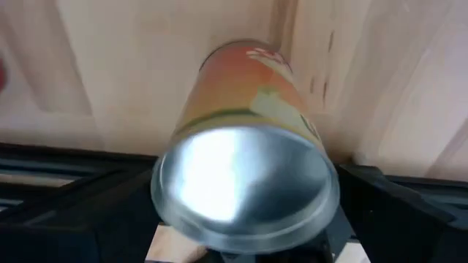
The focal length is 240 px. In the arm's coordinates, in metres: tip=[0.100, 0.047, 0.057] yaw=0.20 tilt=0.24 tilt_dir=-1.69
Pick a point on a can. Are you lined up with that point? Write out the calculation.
Can: pixel (246, 189)
Where the gripper would land: (254, 173)
Offset right in the picture ≈ -0.004 m
Offset up in the picture ≈ 0.012 m (measured in the arm's xy plane; from this camera angle, the point appears below the landing spot)
Picture right, in the arm's axes = (cos(yaw), sin(yaw)) = (cos(0.20), sin(0.20)) = (0.980, 0.199)
Picture up, in the arm's axes = (-sin(yaw), cos(yaw)) = (-0.199, 0.980)
Move = offset right × picture right + offset up × picture up = -0.004 × (0.980, 0.199) + 0.012 × (-0.199, 0.980) = (-0.006, 0.011) m
Target = tip + move = (0.100, 0.047) + (-0.006, 0.011) = (0.094, 0.058) m
Distance to move = √((-0.006)² + 0.011²) = 0.013 m
Lined up (within 0.02 m)? 0.013 < 0.02, so yes
